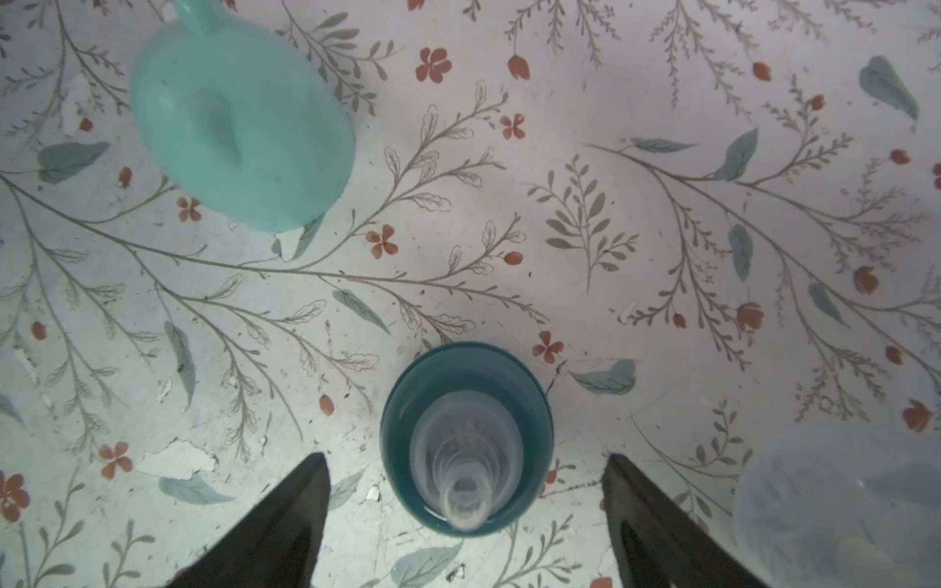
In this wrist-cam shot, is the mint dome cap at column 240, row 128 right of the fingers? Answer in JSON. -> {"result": false}
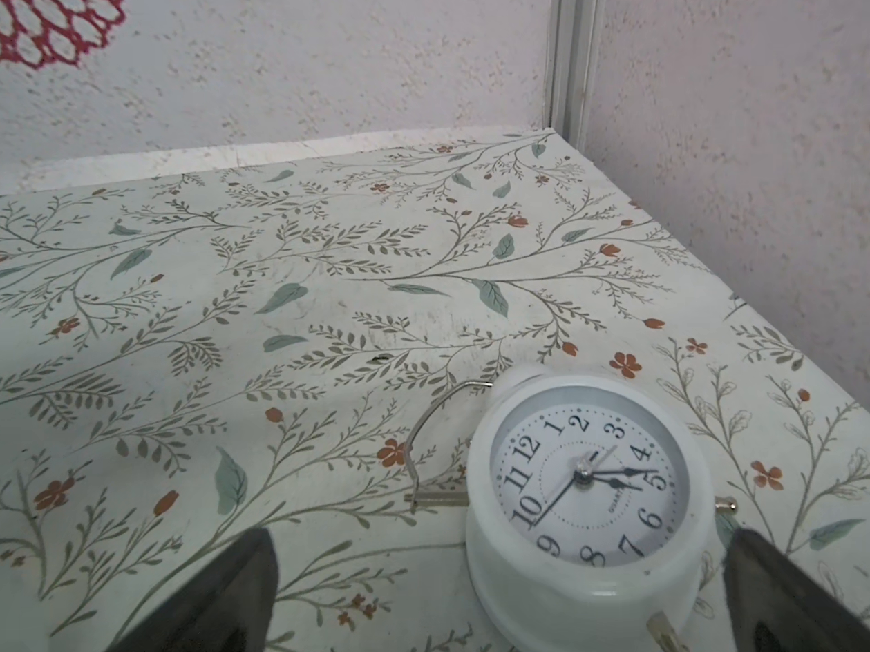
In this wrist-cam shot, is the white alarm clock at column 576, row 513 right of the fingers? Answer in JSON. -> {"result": true}
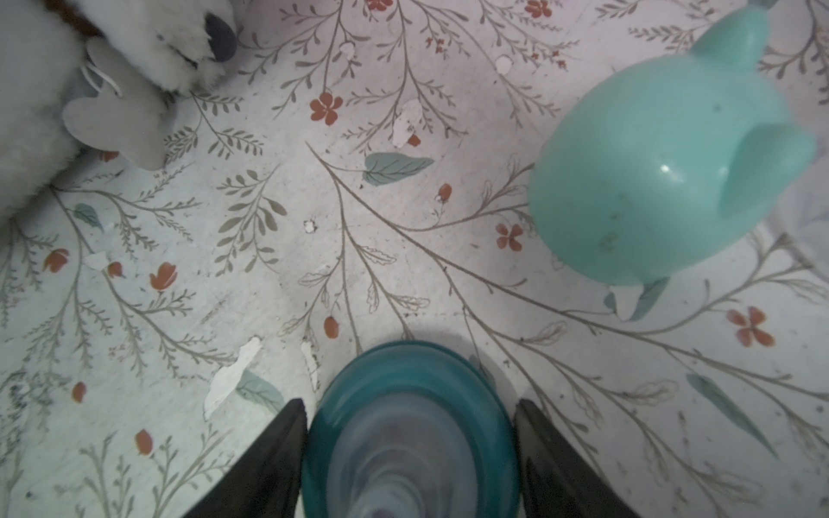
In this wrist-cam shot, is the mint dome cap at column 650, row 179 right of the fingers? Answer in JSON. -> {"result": true}
